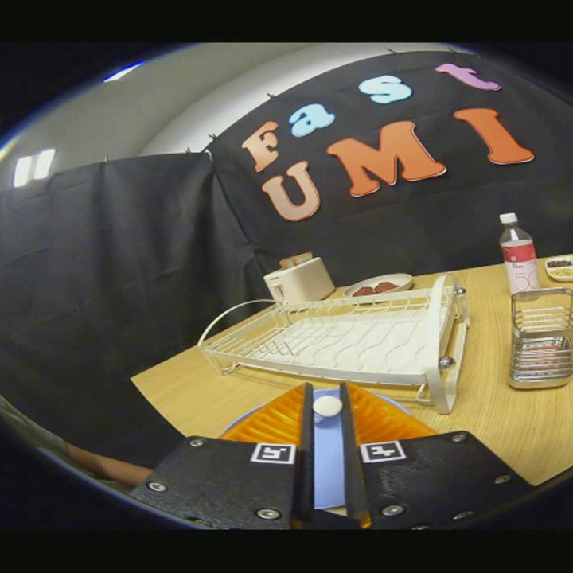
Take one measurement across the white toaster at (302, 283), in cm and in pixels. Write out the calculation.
True span ≈ 19.2 cm
Opposite edges: (271, 294), (328, 275)
Span in the image = √((328 - 271)² + (294 - 275)²) = 60 px
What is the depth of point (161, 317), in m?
0.956
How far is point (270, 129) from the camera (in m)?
0.809
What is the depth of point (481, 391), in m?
0.223
